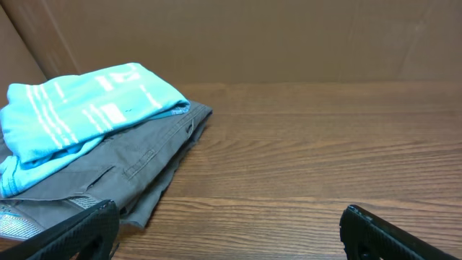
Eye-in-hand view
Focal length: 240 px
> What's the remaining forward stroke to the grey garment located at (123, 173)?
0.127 meters
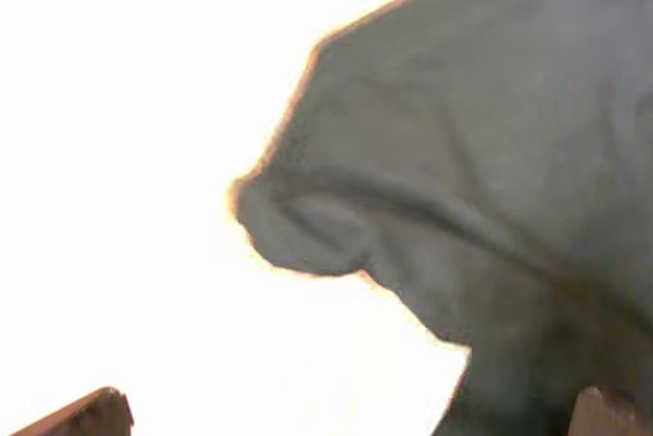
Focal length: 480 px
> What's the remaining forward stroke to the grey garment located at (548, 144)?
0.101 meters
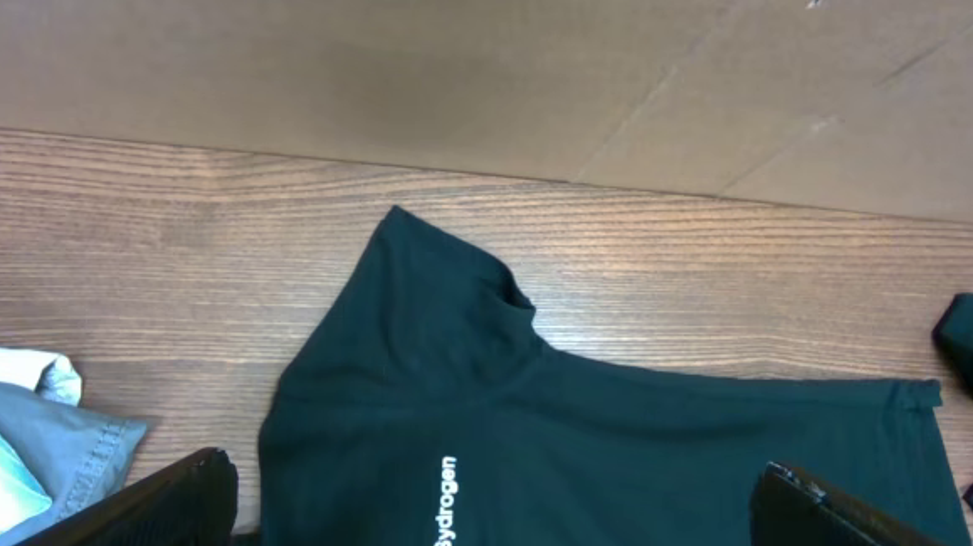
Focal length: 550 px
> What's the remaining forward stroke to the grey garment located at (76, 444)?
0.163 meters
